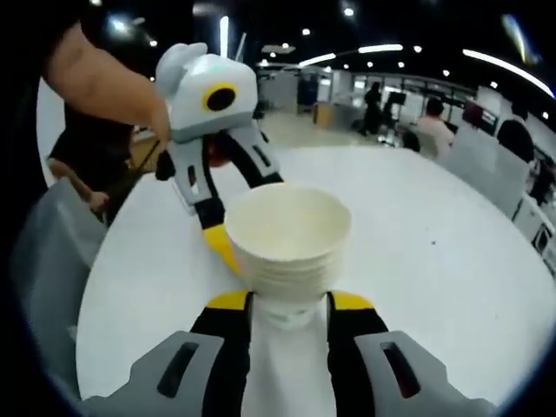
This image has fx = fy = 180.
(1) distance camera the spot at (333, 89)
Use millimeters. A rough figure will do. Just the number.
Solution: 4544
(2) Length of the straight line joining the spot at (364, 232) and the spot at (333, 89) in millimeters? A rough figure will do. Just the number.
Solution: 5812
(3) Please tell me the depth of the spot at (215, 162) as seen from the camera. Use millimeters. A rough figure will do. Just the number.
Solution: 193
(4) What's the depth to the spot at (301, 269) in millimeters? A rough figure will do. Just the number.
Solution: 78
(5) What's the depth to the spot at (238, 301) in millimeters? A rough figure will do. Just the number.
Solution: 92
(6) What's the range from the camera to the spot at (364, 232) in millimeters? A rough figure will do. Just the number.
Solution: 272
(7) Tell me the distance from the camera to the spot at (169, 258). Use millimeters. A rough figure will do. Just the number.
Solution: 215
